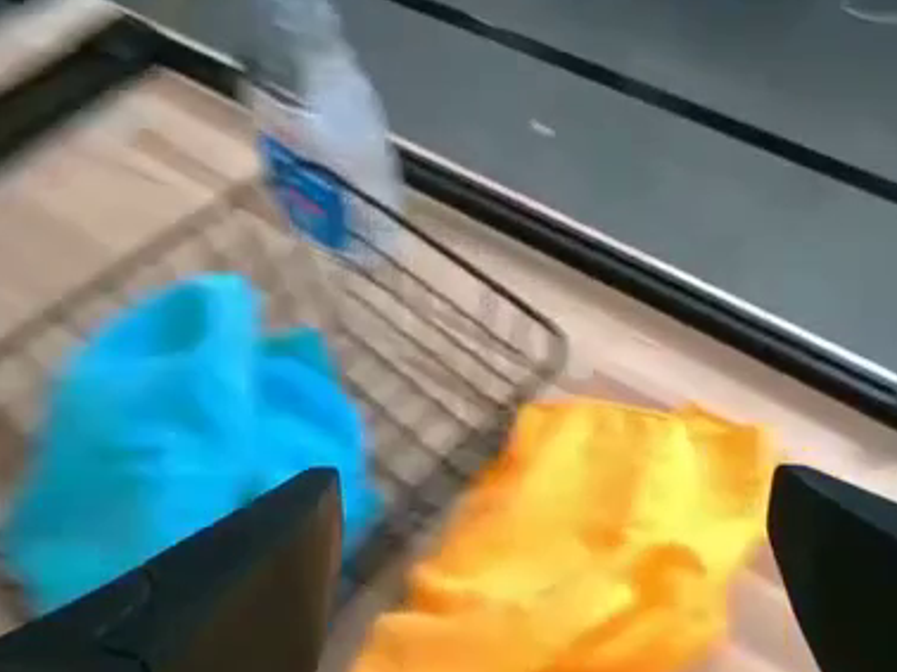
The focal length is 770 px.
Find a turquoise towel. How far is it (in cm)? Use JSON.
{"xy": [202, 409], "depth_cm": 38.3}
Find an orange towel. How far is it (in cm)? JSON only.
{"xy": [565, 604], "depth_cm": 39.1}
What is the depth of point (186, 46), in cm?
73.1
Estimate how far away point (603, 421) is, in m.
0.496
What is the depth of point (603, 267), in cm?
57.5
